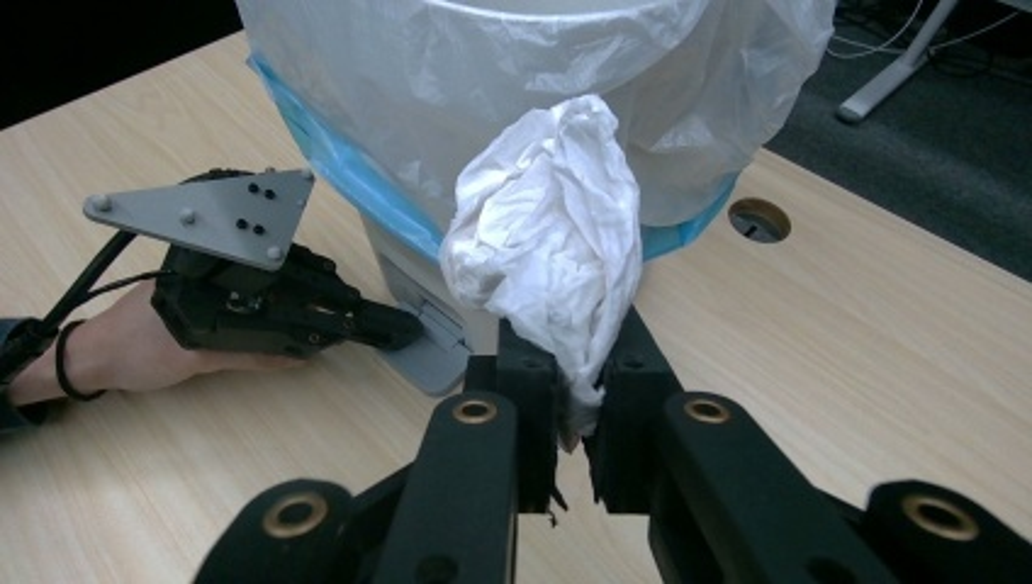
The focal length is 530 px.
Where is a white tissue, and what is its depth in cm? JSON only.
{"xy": [543, 239], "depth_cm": 8.8}
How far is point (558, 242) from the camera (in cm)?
8.8
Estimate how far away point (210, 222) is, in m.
0.223
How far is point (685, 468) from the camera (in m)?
0.064
